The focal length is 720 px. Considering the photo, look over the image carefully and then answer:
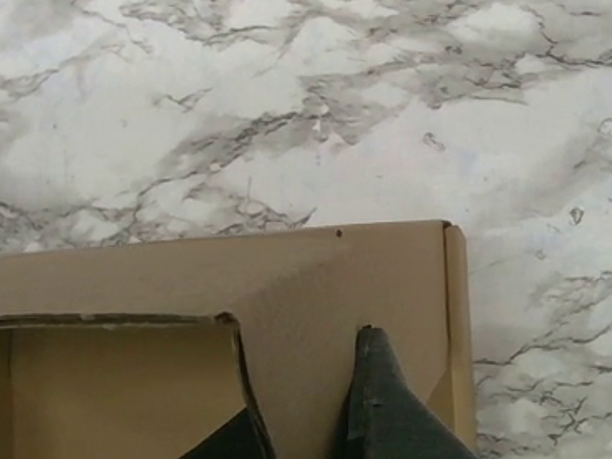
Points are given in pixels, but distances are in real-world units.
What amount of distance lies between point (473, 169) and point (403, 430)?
0.280 meters

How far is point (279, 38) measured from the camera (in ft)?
1.283

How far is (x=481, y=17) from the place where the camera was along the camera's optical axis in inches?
14.18

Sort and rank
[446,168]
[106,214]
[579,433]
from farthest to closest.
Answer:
[106,214]
[446,168]
[579,433]

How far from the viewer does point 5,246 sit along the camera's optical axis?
0.427m

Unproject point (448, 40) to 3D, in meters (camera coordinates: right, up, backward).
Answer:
(0.073, 0.096, -0.364)

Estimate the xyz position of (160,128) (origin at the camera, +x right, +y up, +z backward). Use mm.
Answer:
(-79, 55, -406)

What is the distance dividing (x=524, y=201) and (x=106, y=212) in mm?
226

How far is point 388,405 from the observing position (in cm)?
9.7

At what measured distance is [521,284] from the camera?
0.340 m

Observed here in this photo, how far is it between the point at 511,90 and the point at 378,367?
26.9 centimetres

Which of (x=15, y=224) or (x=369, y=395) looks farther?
(x=15, y=224)

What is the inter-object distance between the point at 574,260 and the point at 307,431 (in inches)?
10.78

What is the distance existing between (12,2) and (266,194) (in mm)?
198

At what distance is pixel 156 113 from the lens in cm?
40.8

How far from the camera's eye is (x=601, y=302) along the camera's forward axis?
0.328m

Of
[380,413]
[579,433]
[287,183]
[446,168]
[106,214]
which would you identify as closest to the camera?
[380,413]

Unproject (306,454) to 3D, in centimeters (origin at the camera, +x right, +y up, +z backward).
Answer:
(0.0, -2.6, -8.1)

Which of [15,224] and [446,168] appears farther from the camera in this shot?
[15,224]

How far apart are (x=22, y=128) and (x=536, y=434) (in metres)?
0.329

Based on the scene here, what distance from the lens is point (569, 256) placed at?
33.5 centimetres

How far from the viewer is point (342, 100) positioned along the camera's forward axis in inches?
14.84
